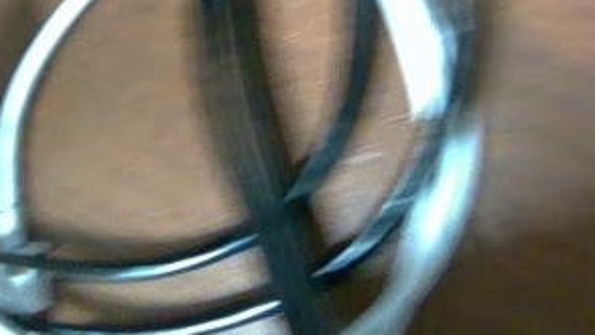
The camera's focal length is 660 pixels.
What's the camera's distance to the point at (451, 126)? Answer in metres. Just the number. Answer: 0.105
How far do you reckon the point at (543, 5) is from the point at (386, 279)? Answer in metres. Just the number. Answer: 0.048
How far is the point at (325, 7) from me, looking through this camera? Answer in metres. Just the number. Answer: 0.115
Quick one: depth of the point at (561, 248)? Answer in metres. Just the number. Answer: 0.098
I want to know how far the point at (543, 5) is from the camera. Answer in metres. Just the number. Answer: 0.101
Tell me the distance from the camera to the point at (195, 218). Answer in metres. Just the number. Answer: 0.121
